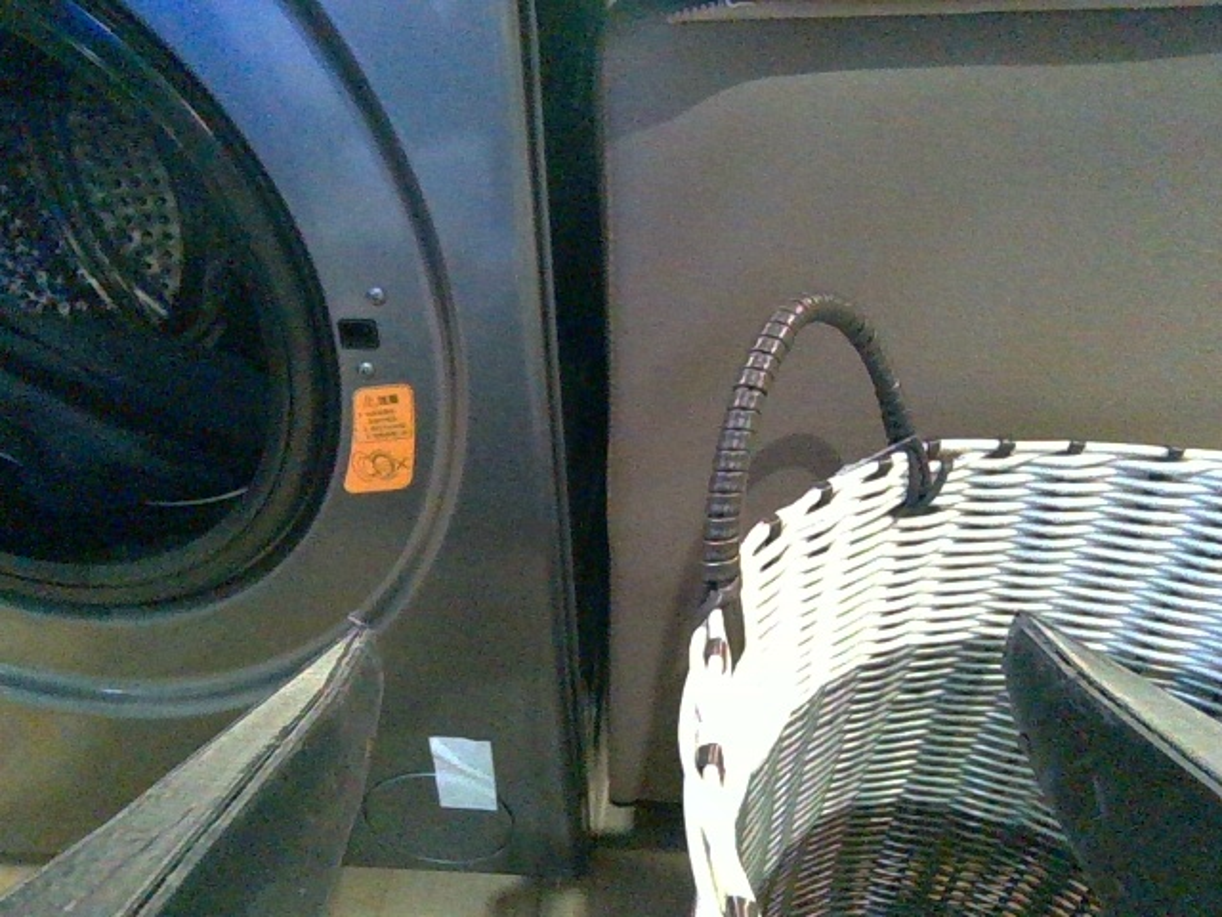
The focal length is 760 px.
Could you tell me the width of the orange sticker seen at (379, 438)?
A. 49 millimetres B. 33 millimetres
B. 33 millimetres
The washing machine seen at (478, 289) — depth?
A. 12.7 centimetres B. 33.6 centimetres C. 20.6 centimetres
B. 33.6 centimetres
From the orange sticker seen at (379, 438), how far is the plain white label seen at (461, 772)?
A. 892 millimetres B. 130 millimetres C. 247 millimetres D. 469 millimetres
C. 247 millimetres
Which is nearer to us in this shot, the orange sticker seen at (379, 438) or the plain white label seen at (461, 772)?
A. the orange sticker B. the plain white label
A. the orange sticker
